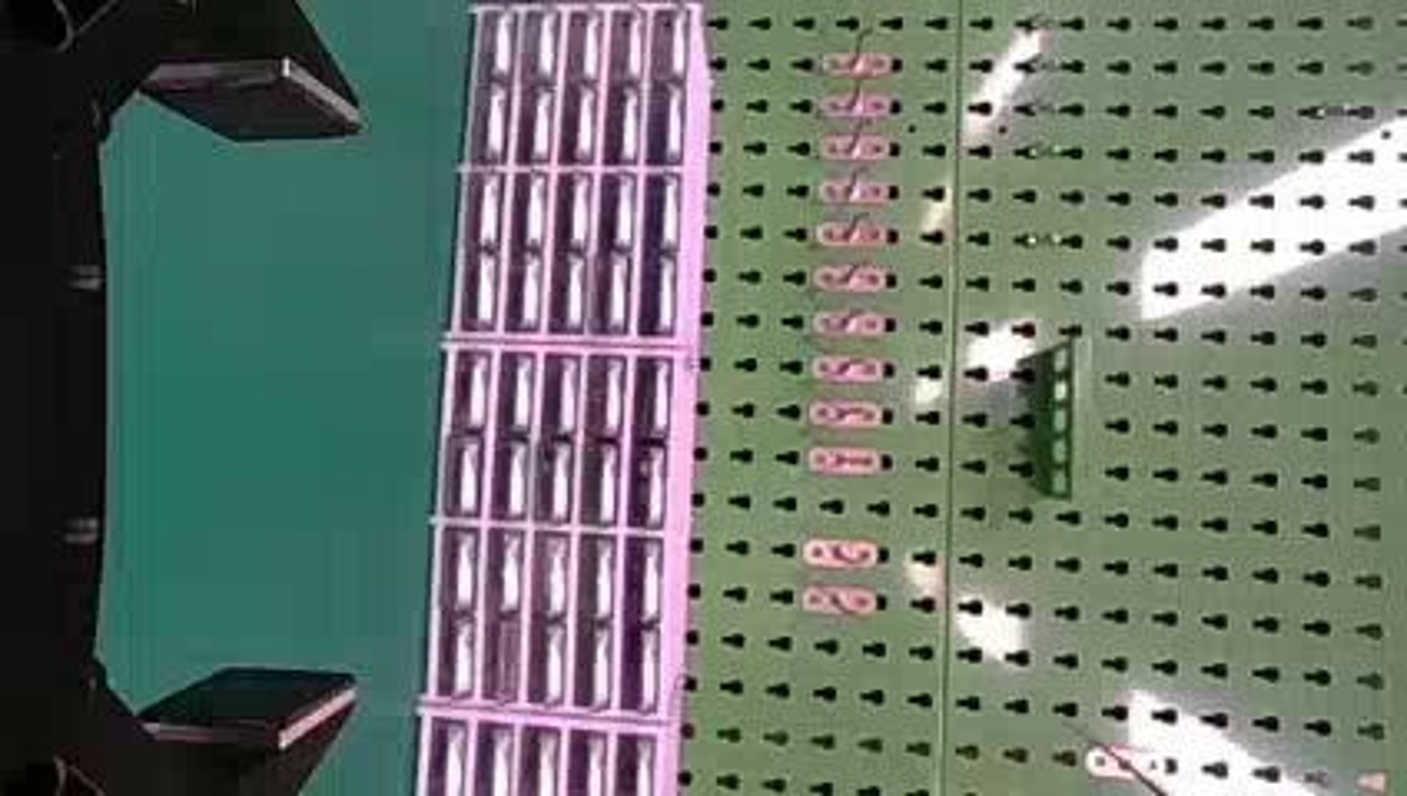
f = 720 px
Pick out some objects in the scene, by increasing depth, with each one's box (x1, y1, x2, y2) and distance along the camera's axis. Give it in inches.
- pink storage rack: [418, 3, 710, 796], 25.1 in
- green pegboard: [684, 0, 1407, 796], 29.0 in

